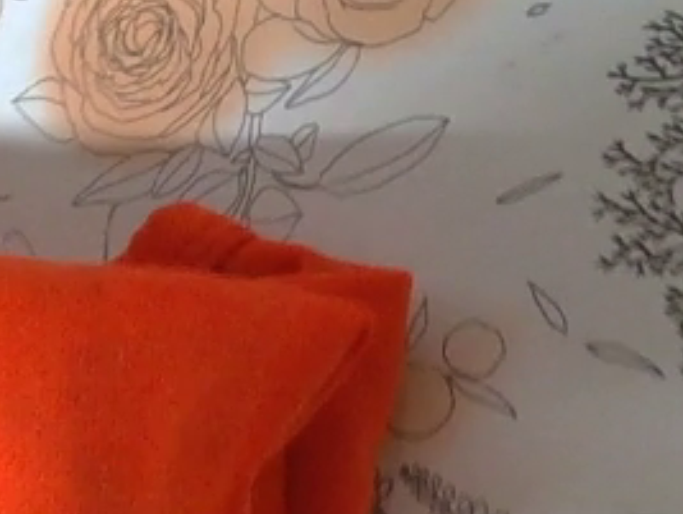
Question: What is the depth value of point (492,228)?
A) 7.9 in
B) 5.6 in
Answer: B

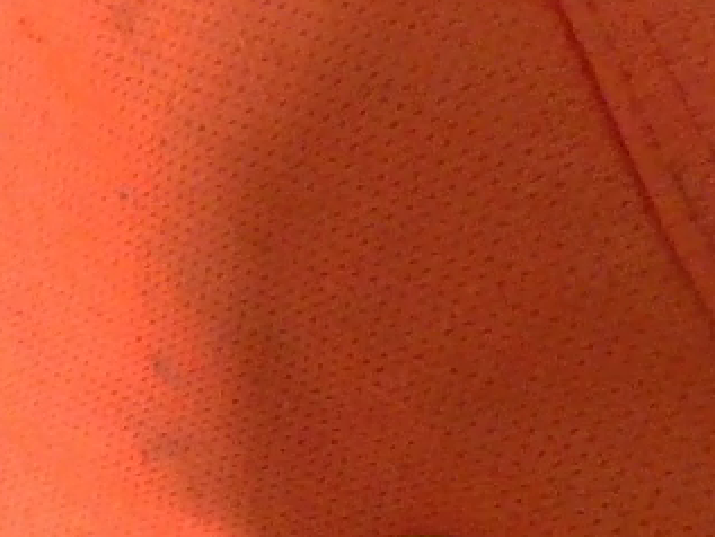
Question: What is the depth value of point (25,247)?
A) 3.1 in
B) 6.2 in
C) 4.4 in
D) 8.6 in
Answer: C

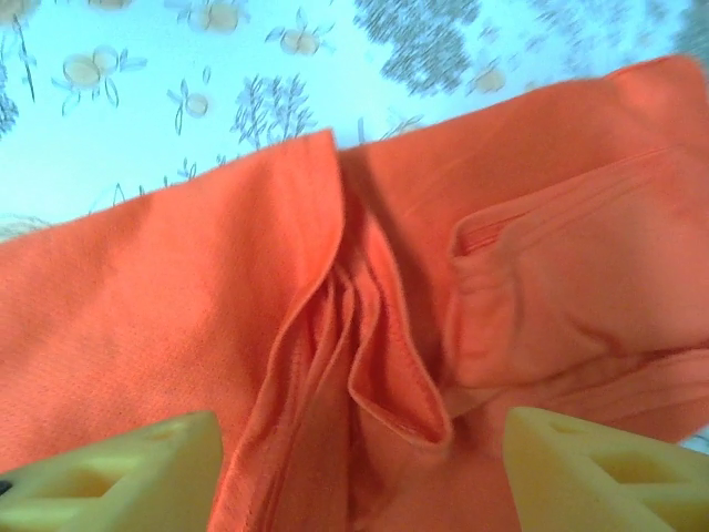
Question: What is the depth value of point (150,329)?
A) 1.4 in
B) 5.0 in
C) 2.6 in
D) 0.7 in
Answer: B

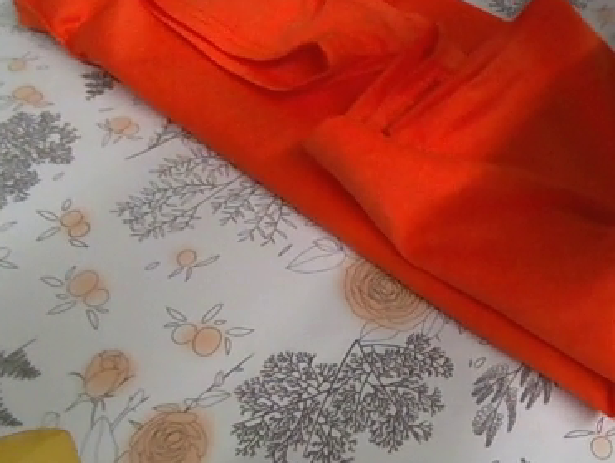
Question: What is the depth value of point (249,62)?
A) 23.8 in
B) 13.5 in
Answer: B

